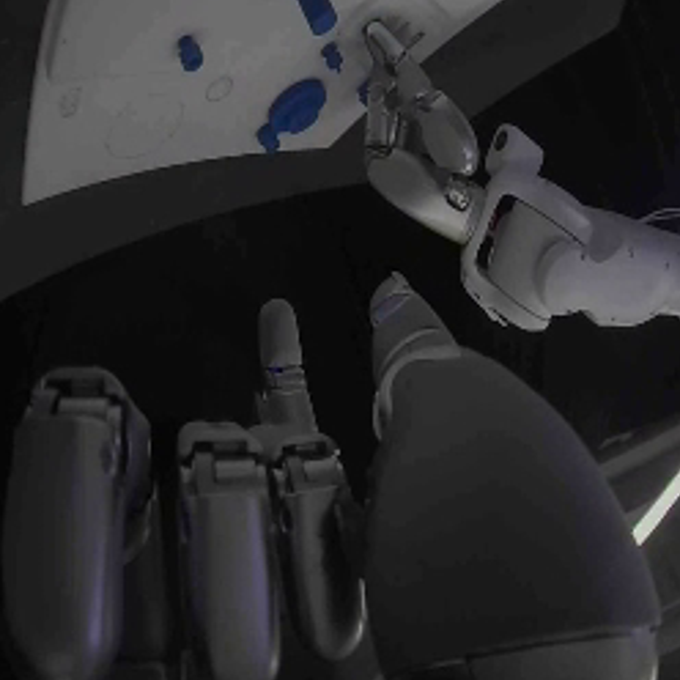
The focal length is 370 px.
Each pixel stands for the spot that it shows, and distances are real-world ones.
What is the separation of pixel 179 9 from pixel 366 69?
0.213 m

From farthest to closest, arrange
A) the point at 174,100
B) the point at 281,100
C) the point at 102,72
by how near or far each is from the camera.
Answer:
the point at 281,100 > the point at 174,100 > the point at 102,72

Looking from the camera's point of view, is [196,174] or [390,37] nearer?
[390,37]

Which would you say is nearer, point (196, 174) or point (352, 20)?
point (352, 20)

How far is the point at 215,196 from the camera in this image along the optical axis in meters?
0.414

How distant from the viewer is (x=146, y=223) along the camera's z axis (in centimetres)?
36.0

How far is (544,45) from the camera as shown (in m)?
0.439

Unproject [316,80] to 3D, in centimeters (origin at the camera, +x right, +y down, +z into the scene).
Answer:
(-2.2, -18.2, 30.0)

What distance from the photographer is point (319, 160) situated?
508mm

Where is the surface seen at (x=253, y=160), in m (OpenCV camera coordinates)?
(-0.096, -0.160, 0.394)

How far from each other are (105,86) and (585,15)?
55.6cm

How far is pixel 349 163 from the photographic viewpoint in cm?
59.0

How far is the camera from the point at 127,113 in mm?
199

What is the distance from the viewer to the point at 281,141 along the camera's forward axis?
0.384 m

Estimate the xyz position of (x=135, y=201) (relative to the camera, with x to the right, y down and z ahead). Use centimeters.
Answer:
(-18.9, -10.5, 31.0)

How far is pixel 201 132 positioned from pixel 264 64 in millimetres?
72

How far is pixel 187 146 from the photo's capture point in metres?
0.283

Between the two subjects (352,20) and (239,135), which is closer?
(352,20)

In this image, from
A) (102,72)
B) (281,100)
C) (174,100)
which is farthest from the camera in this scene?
(281,100)

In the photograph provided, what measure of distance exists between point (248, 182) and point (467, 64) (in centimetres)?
30.4

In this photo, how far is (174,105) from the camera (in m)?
0.224

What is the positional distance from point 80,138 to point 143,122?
0.044 metres

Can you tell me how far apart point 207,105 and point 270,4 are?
0.088 meters
